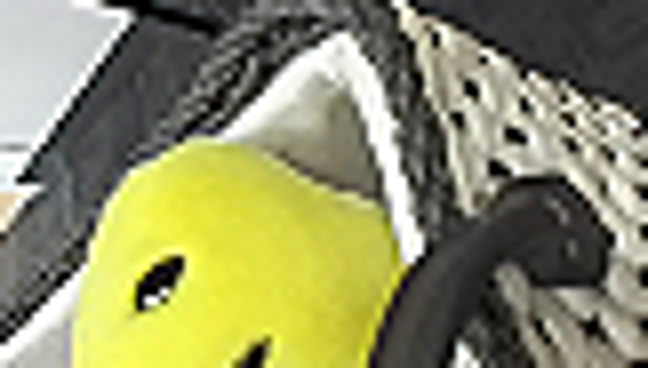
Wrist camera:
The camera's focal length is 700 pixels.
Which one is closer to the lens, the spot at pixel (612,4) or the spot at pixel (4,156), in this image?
spot at pixel (612,4)
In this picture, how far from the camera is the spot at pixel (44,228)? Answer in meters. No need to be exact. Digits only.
2.2
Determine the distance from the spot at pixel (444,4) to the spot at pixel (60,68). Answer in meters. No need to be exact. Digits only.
1.1
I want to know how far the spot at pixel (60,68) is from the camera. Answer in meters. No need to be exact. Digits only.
1.8
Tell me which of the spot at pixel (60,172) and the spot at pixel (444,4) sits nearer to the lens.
spot at pixel (444,4)
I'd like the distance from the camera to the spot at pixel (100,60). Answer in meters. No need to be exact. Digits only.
1.8
